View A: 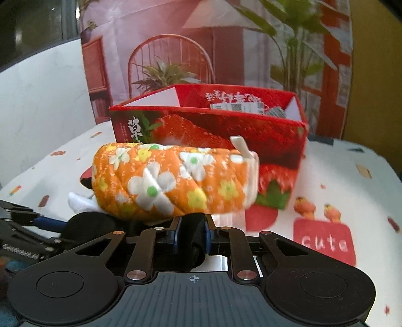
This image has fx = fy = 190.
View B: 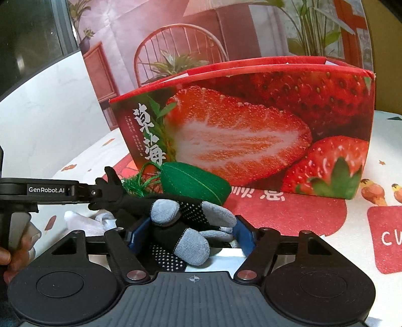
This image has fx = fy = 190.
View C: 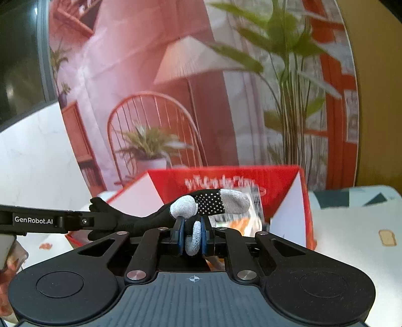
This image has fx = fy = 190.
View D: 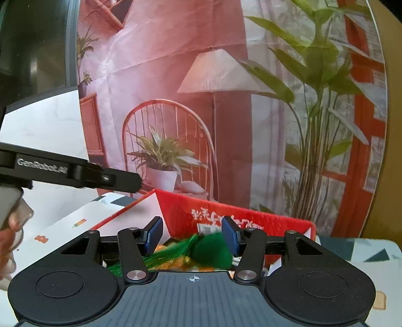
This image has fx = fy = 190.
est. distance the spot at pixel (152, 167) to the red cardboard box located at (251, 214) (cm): 49.5
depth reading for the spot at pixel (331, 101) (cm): 33.2
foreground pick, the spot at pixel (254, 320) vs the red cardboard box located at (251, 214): spot at pixel (254, 320)
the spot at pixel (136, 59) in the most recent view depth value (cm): 55.2
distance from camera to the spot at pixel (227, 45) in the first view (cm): 52.5
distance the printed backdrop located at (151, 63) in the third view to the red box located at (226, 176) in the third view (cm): 45.1
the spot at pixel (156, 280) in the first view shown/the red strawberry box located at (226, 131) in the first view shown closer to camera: spot at pixel (156, 280) in the first view shown
